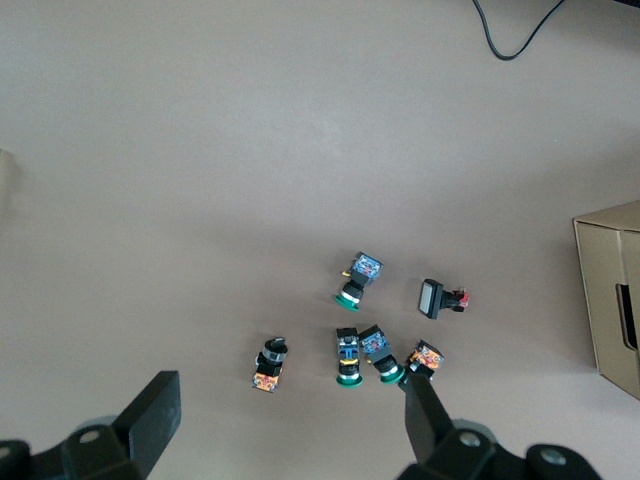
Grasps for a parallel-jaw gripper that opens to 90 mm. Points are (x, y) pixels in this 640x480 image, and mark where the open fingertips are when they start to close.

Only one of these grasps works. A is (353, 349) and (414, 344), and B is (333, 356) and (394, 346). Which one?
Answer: B

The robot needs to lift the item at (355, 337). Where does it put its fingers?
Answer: [[336, 355], [397, 351]]

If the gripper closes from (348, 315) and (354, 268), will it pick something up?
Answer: No

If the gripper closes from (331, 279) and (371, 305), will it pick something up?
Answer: Yes

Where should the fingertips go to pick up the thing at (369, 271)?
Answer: [[337, 269], [373, 288]]

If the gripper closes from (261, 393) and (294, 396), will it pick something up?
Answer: No

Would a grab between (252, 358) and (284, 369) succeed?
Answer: Yes

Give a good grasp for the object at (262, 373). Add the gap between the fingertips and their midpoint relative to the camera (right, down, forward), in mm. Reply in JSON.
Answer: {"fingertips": [[251, 355], [288, 366]], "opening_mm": 57, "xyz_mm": [-77, 175, 568]}

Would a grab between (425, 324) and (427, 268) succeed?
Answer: Yes

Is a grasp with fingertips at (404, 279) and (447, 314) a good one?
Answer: No

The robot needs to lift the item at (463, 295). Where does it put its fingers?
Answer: [[436, 325], [440, 268]]

